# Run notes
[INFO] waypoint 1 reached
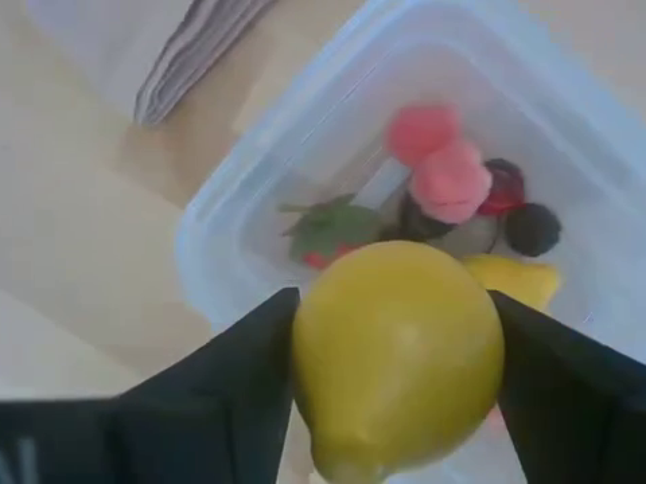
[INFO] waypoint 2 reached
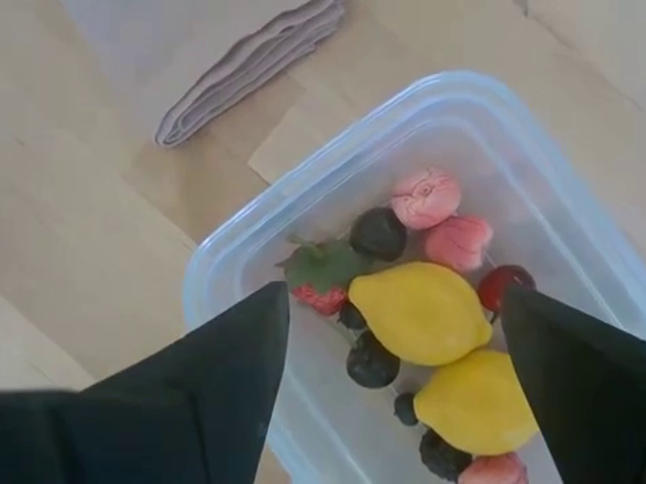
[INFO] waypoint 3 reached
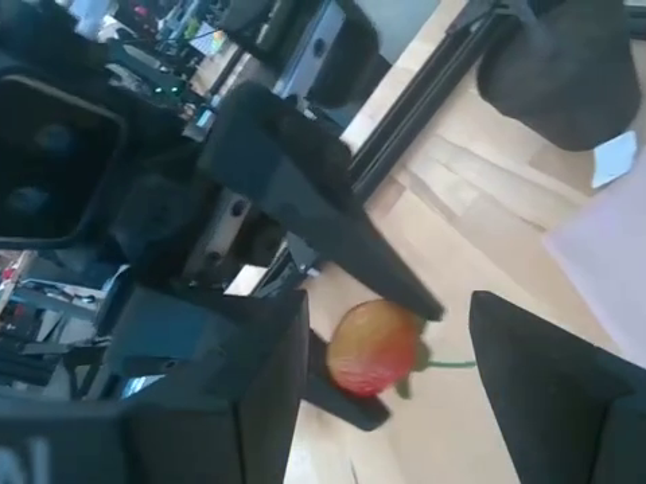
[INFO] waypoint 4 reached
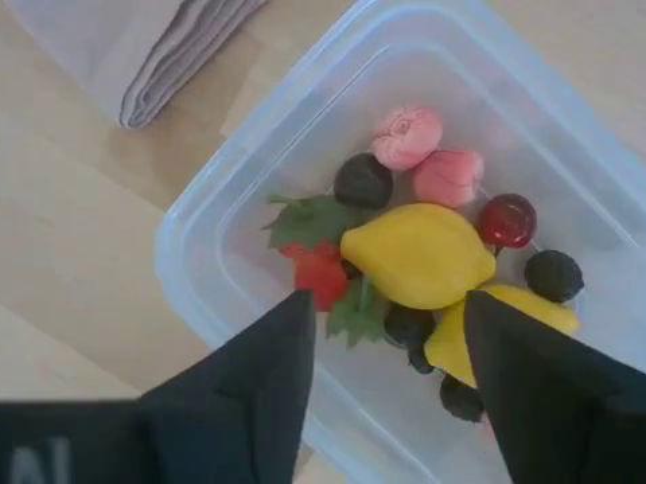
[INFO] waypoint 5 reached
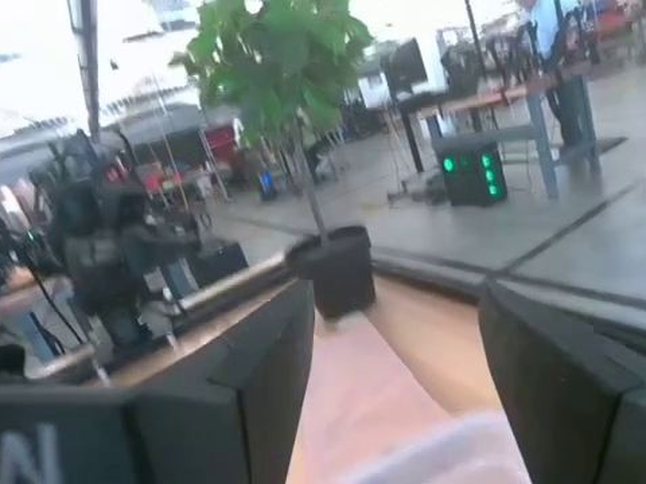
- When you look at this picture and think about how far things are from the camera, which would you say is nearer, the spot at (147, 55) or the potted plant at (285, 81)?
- I'd say the potted plant at (285, 81).
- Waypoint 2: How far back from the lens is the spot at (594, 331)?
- Maybe 7.9 cm.
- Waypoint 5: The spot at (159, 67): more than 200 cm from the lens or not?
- Yes
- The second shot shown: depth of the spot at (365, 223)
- Close to 18.8 cm.
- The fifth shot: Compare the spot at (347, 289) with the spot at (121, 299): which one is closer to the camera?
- The spot at (347, 289), I think.
